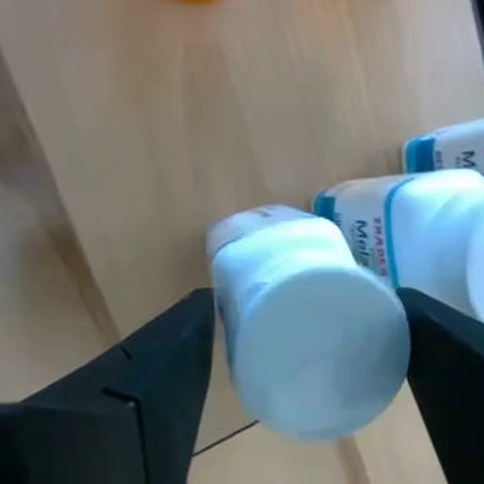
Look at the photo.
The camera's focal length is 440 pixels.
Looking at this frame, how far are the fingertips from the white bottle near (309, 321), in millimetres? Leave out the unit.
21

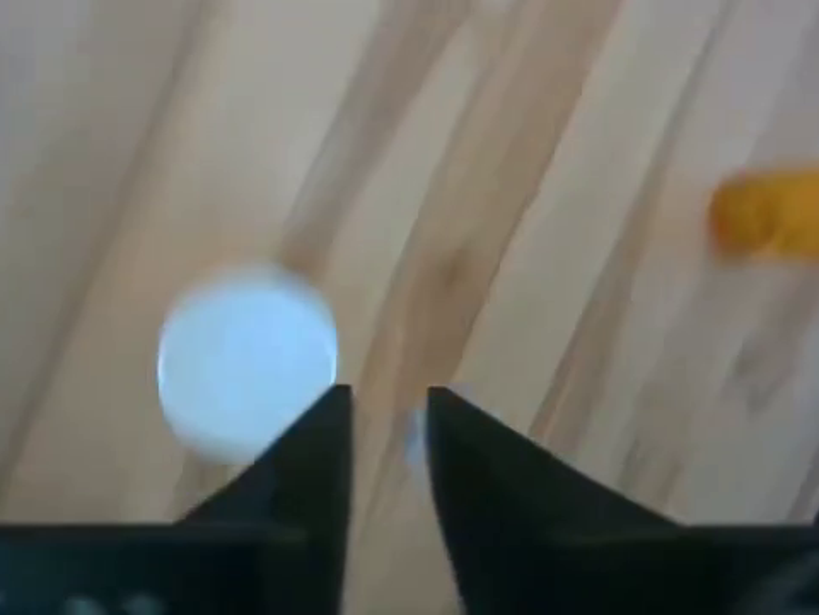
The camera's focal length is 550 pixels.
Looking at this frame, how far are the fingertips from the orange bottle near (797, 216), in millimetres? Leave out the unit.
241

